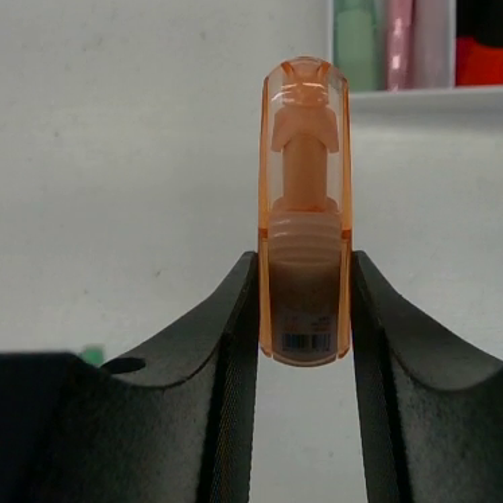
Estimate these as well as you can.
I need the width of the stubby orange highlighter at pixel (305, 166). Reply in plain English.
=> Just about 2.3 cm.
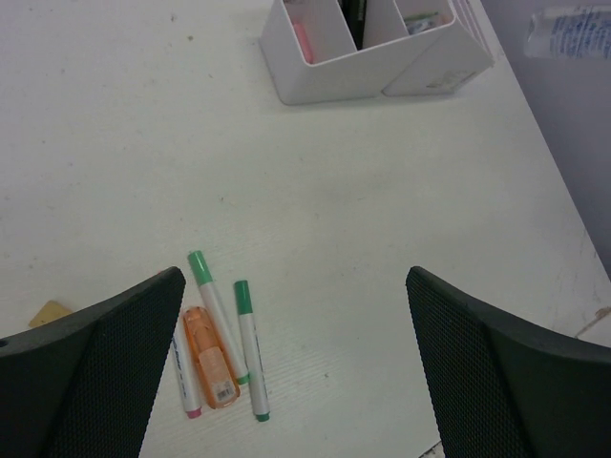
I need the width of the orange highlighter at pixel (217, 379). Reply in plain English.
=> Just about 2.3 cm.
